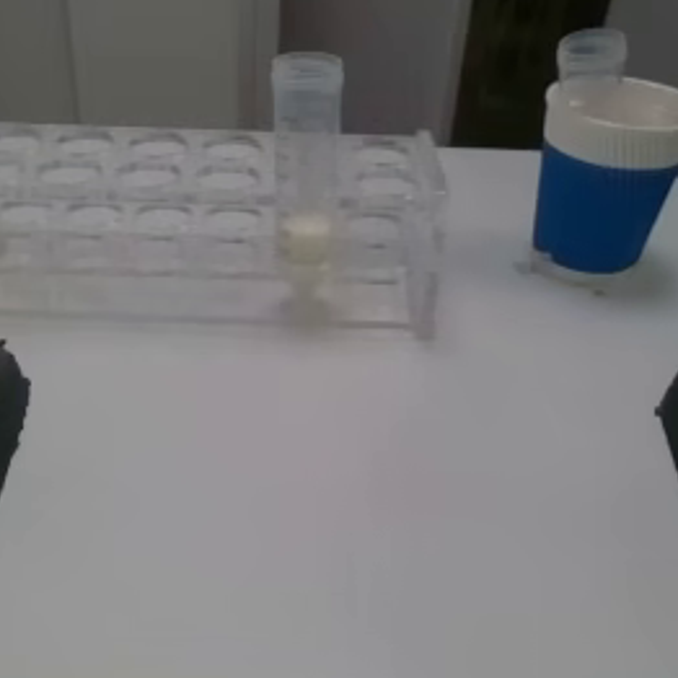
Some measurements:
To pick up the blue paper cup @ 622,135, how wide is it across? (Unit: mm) Looks like 62 millimetres.
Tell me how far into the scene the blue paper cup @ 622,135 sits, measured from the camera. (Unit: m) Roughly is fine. It's roughly 0.39 metres from the lens.
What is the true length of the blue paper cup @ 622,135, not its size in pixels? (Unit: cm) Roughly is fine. Looks like 10 centimetres.
